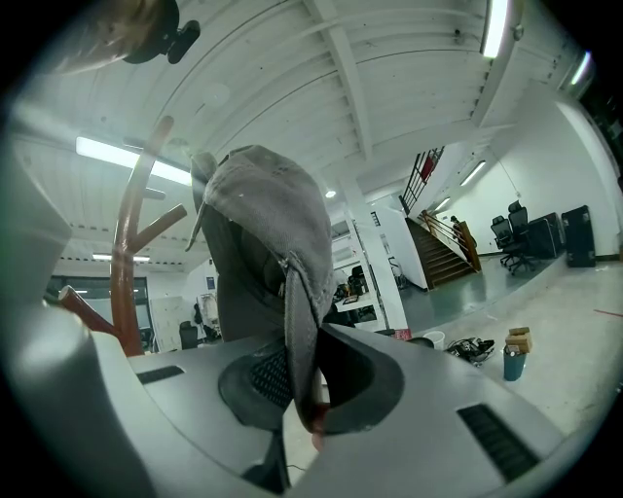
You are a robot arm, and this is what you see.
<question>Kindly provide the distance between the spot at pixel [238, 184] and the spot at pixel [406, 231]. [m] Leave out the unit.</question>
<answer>3.91</answer>
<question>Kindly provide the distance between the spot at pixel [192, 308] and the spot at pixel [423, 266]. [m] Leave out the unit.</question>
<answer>6.78</answer>
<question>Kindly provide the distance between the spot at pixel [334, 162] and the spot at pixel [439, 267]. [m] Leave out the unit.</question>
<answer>3.63</answer>
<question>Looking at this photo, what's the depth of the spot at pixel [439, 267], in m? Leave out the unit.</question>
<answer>3.16</answer>
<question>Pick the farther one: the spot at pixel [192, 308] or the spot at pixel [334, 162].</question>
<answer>spot at pixel [192, 308]</answer>
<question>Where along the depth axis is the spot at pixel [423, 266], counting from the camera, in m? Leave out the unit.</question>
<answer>3.11</answer>
